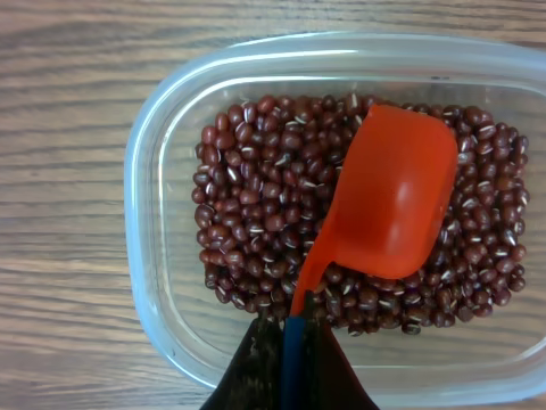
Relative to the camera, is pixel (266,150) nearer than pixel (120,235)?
yes
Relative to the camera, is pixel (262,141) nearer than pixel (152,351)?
yes
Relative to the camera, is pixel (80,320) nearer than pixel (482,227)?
no
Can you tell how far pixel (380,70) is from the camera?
around 16.7 cm
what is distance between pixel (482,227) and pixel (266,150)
around 9.6 cm
